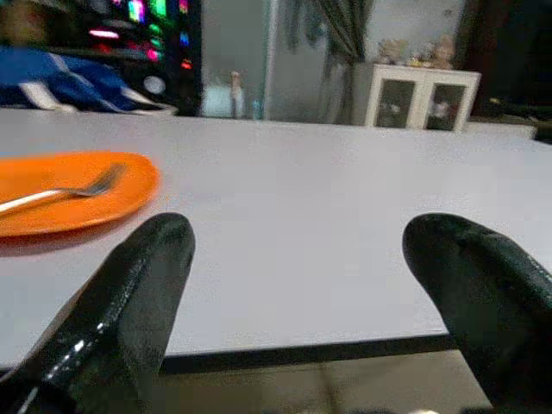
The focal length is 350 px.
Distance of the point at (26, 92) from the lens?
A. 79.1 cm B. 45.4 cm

A

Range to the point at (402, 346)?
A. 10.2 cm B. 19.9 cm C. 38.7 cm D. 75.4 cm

B

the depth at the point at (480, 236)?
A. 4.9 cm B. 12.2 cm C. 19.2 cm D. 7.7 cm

D

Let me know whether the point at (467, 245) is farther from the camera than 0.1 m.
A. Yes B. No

B

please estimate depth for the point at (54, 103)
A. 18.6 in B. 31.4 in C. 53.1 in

B

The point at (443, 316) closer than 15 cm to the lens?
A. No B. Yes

B

